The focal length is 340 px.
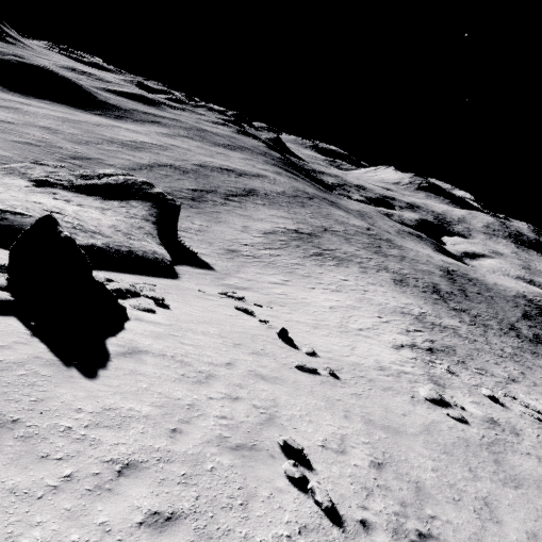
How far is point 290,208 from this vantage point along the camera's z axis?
71155 millimetres

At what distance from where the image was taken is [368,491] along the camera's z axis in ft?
25.8

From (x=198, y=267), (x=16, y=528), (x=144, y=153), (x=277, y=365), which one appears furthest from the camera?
(x=144, y=153)

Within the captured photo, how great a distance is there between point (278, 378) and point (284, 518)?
230 inches

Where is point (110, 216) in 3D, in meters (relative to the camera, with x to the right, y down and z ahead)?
(-14.14, -4.85, 30.62)

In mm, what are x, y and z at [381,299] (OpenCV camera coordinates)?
(12186, 3112, 36961)

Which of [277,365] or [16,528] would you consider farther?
[277,365]

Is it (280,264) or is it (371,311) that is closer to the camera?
(371,311)

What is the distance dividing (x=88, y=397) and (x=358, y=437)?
7.18m

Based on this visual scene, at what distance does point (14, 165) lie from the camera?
37899 mm

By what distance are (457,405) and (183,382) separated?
532 inches

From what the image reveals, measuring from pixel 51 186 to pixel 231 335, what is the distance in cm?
2940

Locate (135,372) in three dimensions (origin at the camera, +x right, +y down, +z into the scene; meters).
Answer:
(-3.32, 2.49, 8.75)

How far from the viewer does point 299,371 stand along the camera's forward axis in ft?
44.2

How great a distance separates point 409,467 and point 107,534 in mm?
7913

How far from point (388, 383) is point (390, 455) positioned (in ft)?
21.0

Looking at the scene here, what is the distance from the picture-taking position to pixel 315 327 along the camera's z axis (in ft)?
73.4

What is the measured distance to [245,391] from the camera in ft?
33.1

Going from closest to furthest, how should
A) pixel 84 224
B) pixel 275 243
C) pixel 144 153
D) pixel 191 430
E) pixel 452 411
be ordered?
pixel 191 430, pixel 452 411, pixel 84 224, pixel 275 243, pixel 144 153

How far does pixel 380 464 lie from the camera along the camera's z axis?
358 inches

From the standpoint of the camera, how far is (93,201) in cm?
3383

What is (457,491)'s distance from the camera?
9253 mm
